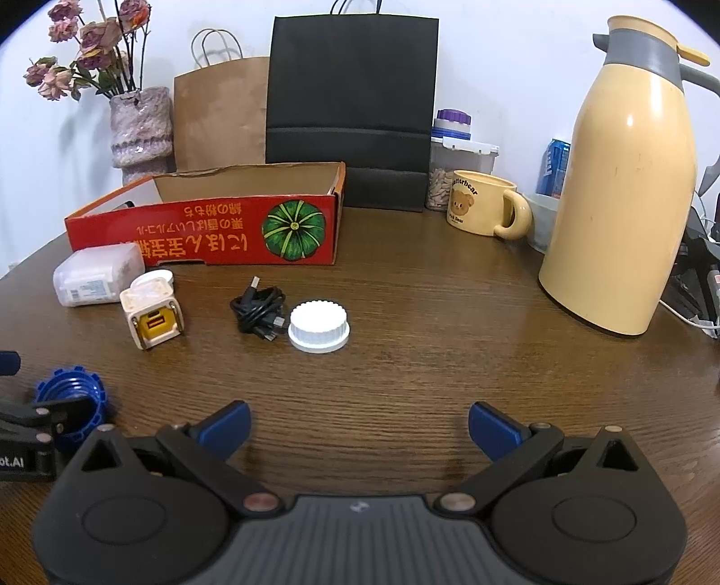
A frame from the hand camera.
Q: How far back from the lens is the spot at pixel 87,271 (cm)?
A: 22.5 centimetres
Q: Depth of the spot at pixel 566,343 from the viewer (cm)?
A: 23.7 centimetres
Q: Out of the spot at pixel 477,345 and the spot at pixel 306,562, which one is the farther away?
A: The spot at pixel 477,345
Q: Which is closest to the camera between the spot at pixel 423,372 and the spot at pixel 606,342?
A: The spot at pixel 423,372
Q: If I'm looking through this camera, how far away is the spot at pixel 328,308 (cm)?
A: 22.6 centimetres
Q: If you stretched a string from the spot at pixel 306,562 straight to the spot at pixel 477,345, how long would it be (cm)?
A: 21.1 centimetres
